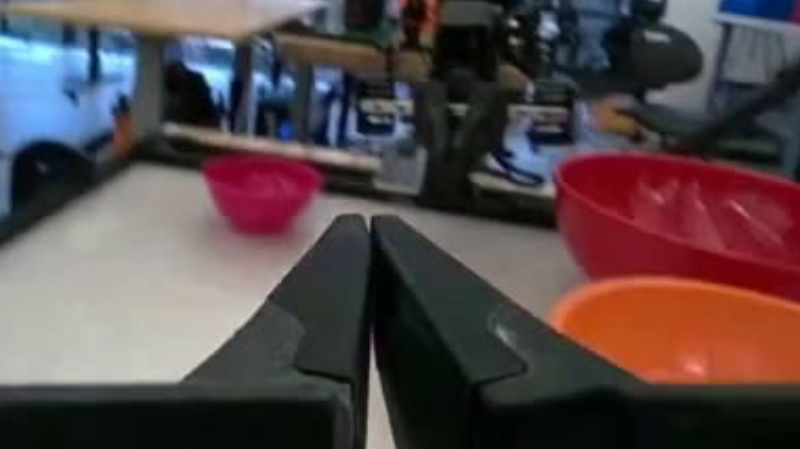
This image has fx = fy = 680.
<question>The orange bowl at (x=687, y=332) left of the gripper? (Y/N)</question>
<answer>N.</answer>
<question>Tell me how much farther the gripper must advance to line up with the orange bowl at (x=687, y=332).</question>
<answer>Roughly 22.8 cm.</answer>
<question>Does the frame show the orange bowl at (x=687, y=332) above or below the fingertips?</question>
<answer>Below.</answer>
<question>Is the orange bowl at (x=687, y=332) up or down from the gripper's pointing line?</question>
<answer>Down.</answer>
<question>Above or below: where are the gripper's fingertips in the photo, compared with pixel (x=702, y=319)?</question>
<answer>Above.</answer>
